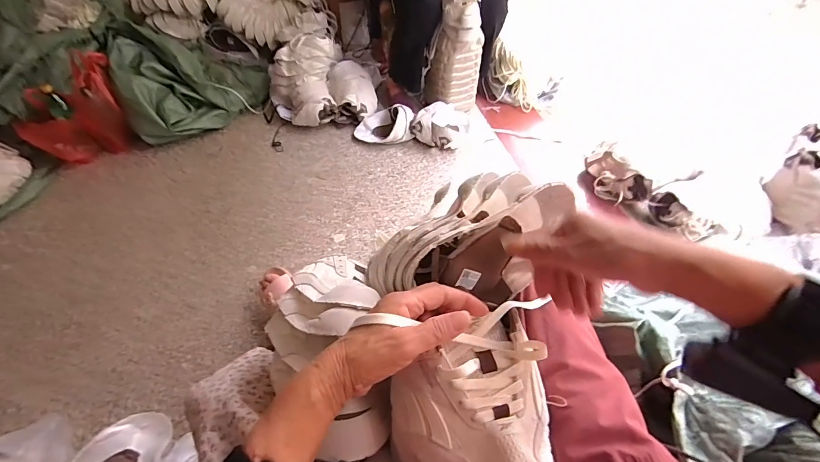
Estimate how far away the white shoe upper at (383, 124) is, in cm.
140.1
